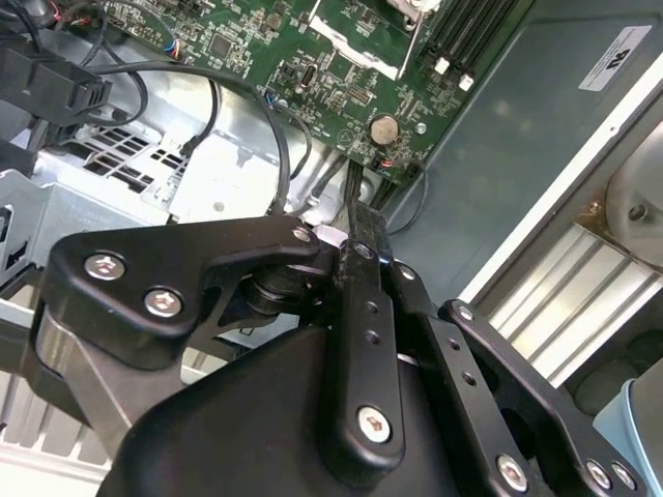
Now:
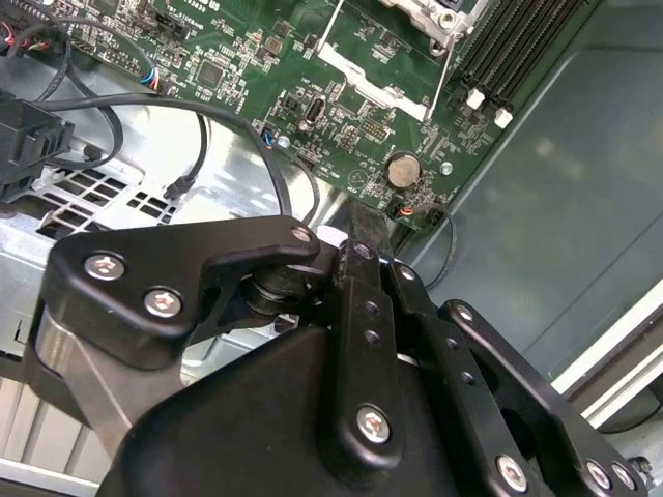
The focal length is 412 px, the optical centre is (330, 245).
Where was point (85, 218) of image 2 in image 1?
[118, 163]
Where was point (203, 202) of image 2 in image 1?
[218, 140]
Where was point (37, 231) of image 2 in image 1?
[84, 167]
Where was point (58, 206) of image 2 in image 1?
[97, 152]
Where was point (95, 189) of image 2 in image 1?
[124, 144]
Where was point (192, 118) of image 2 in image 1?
[204, 84]
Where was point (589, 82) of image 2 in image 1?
[533, 49]
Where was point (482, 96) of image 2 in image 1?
[447, 63]
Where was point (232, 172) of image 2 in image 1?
[239, 133]
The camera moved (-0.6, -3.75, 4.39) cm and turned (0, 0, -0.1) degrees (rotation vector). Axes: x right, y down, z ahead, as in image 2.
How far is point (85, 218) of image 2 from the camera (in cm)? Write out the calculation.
In image 1: (118, 163)
Lens distortion: small
Without the rotation = (118, 163) rotated by (0, 0, 0.1) degrees = (118, 163)
Disparity in y = 163 - 218 = -55 px
Pixels from centre = 163 - 245 = -82 px
Depth = (focal length * move down - pixels from centre * move ahead) / disparity = (412 * (-3.75) - (-82) * 4.39) / (-55) = (-1545 - (-359.98)) / (-55) = -1185.02 / (-55) = 21.5 cm
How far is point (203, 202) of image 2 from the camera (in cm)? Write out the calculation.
In image 1: (218, 140)
Lens distortion: small
Without the rotation = (218, 140) rotated by (0, 0, 0.1) degrees = (218, 140)
Disparity in y = 140 - 202 = -62 px
Pixels from centre = 140 - 245 = -105 px
Depth = (focal length * move down - pixels from centre * move ahead) / disparity = (412 * (-3.75) - (-105) * 4.39) / (-62) = (-1545 - (-460.95)) / (-62) = -1084.05 / (-62) = 17.5 cm
